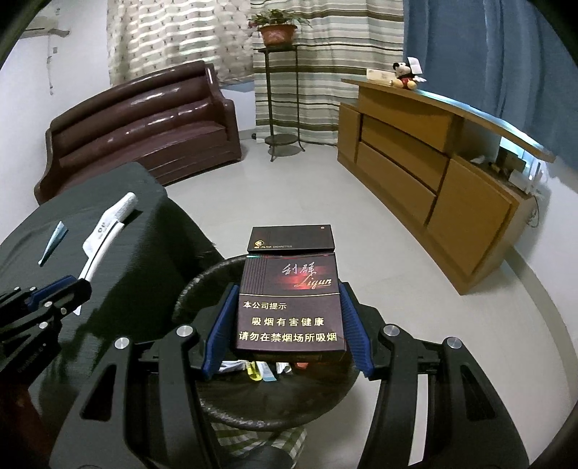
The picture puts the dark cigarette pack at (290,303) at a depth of 0.10 m.
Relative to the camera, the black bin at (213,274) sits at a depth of 0.29 m.
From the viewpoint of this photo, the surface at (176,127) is 1.62 m away.
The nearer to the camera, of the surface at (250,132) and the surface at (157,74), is the surface at (157,74).
